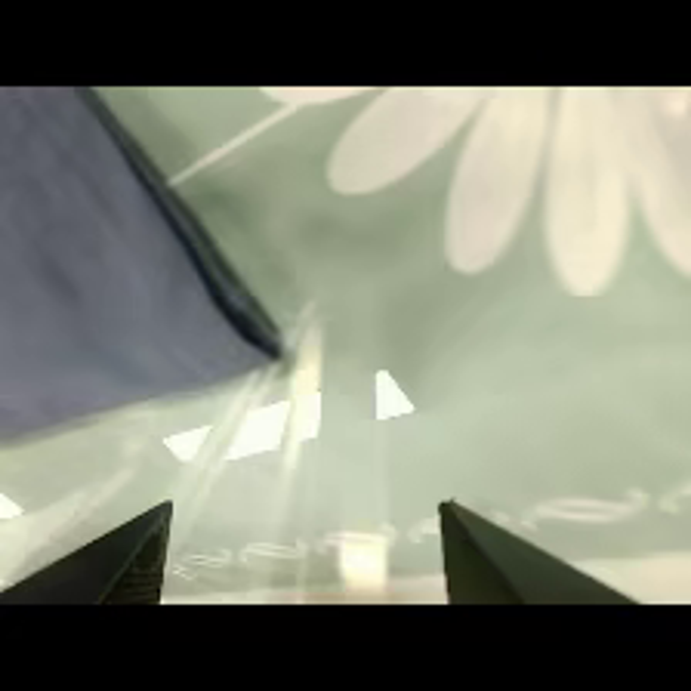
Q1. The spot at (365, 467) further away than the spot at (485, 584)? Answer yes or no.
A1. Yes

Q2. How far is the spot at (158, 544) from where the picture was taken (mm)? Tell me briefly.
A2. It's 181 millimetres away.

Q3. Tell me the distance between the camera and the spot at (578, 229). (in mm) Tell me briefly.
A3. Its depth is about 147 millimetres.

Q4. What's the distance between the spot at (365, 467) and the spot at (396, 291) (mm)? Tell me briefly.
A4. ~70 millimetres

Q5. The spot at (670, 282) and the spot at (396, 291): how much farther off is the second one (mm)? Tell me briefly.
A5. 23 millimetres, approximately.

